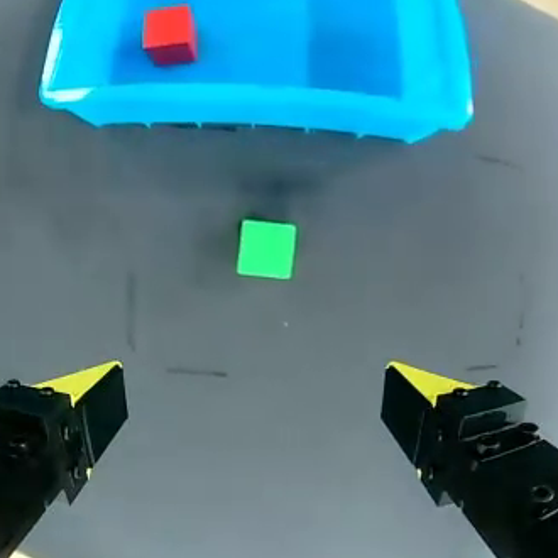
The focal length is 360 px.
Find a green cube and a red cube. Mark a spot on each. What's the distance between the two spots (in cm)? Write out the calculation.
Green cube: at (266, 249), depth ≈ 19.7 cm
Red cube: at (169, 31), depth ≈ 18.4 cm
Gap across the image ≈ 14.5 cm
Depth gap = 19.7 - 18.4 = 1.3 cm
Straight-line distance = √(gap across the image² + depth gap²) = √(14.5² + 1.3²) = 14.6 cm
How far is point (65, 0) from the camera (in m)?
0.14
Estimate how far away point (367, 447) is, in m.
0.23
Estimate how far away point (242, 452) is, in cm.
23.1
